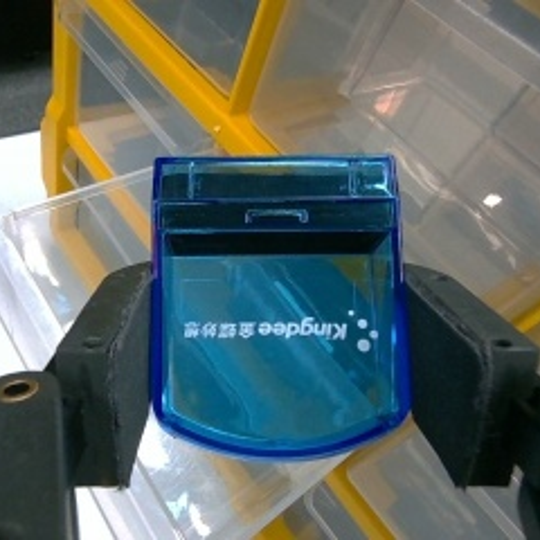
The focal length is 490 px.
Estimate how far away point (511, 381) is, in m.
0.068
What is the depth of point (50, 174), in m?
0.335
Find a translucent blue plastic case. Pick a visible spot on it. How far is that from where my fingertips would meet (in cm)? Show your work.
Where the fingertips would meet: at (271, 298), depth ≈ 11.2 cm
Translucent blue plastic case: at (282, 376), depth ≈ 8.4 cm
Ahead = object depth − fingertip depth = 8.4 − 11.2 = -2.8 cm
Right of the fingertips ≈ 0.0 cm
Down from the fingertips ≈ 1.2 cm
Straight-line distance = √(ahead² + right² + down²) = √((-2.8)² + 0.0² + 1.2²) = 3.0 cm
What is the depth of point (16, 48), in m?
1.243
